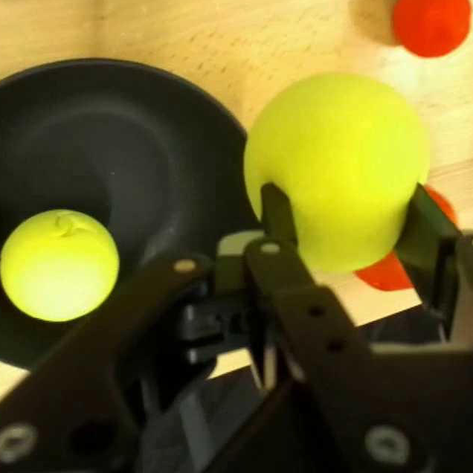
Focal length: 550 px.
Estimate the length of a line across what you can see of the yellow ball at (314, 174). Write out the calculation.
Actual size ≈ 5.3 cm
Edges: (244, 164), (416, 189)
Apparent size = √((416 - 244)² + (189 - 164)²) = 174 px
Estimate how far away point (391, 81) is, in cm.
33.1
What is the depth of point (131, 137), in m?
0.293
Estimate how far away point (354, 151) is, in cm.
14.9
